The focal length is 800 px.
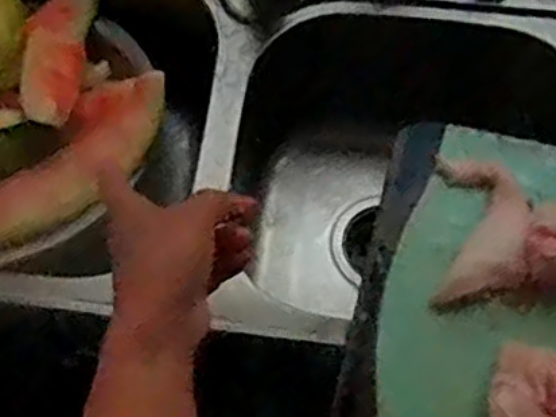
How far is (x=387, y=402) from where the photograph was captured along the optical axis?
0.539m

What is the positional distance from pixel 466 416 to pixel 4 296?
34.6cm

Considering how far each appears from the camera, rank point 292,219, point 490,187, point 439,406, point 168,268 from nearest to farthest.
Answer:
point 168,268 → point 439,406 → point 490,187 → point 292,219

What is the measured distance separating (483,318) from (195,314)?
24.7 centimetres

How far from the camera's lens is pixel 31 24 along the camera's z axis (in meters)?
0.794

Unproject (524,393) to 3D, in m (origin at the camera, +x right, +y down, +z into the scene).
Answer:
(0.168, 0.127, 0.560)

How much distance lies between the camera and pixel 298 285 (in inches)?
31.72

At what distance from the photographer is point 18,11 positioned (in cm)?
80.9

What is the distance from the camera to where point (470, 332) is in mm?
576

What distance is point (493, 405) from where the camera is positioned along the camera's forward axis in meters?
0.556

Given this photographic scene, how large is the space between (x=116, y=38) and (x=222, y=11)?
147 millimetres

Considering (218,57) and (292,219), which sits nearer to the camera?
(218,57)

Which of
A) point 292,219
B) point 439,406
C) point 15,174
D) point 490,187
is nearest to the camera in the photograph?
point 439,406

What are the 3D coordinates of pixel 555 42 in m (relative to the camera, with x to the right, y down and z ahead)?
(0.246, -0.148, 0.745)

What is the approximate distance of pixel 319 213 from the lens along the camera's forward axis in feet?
2.768

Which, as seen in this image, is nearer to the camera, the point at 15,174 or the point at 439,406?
the point at 439,406

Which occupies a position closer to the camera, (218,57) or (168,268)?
(168,268)

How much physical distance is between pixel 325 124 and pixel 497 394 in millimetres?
422

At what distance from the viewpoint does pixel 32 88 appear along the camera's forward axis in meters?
0.737

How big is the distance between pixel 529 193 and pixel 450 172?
59 millimetres

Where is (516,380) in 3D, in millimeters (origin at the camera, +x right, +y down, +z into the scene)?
(164, 119, 564)

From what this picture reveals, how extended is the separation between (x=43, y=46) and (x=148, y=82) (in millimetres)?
134

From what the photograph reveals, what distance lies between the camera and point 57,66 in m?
0.766
